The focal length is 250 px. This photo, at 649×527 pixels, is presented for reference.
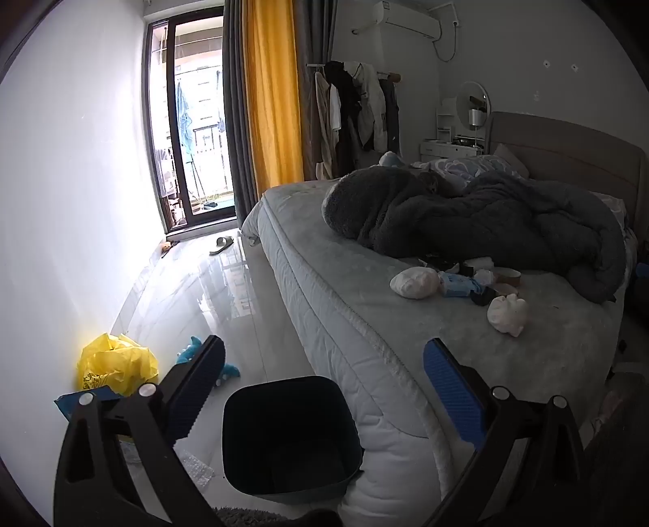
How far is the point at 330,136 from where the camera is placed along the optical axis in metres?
1.731

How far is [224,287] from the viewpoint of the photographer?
127.2cm

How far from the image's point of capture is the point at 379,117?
1.821 metres

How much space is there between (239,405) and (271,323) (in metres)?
0.608

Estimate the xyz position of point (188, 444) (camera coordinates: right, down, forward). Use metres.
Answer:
(-0.397, 0.516, 0.517)

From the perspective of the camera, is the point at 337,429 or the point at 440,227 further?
the point at 337,429

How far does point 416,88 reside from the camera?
2007 millimetres

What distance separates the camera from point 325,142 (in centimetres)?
173.8

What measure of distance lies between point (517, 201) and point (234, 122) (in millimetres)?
1869

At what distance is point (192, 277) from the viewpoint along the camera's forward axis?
1394 mm

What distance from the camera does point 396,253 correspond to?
1.605ft

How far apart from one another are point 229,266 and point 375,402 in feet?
4.521

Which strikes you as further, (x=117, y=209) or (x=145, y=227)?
(x=145, y=227)

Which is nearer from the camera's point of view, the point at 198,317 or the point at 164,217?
the point at 198,317

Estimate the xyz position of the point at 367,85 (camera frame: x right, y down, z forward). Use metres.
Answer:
(0.376, -1.559, 1.671)

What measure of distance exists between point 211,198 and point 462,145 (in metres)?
2.475

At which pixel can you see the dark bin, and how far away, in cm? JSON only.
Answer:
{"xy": [290, 437], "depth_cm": 52.5}

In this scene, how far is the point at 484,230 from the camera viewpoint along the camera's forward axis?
17.77 inches
